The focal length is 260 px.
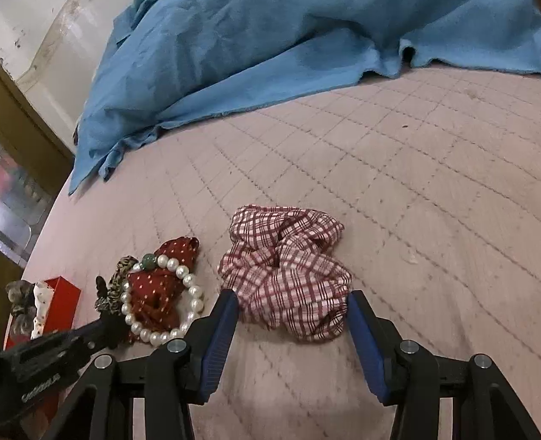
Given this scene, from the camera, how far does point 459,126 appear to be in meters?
0.160

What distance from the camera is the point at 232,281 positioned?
133mm

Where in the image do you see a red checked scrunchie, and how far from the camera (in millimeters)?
(287,274), 123 millimeters

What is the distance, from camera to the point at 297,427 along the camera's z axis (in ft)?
0.327

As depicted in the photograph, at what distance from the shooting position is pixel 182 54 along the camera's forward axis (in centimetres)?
33.0

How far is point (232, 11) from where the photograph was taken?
26.9cm

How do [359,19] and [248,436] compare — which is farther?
[359,19]

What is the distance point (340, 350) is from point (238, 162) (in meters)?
0.196

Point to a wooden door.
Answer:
(7,104)

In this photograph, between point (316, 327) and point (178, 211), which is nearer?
point (316, 327)

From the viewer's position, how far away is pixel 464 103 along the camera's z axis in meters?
0.171

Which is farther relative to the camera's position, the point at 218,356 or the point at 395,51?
the point at 395,51

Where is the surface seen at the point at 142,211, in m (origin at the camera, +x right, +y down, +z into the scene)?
(-0.155, -0.010, 0.289)

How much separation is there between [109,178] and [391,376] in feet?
1.763

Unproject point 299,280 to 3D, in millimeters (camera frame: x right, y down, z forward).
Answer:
(13, 29, 120)

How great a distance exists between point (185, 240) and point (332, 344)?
0.434 feet

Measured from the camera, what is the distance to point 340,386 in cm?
10.4

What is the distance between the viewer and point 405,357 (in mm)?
66

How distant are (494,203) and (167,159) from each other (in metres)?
0.377
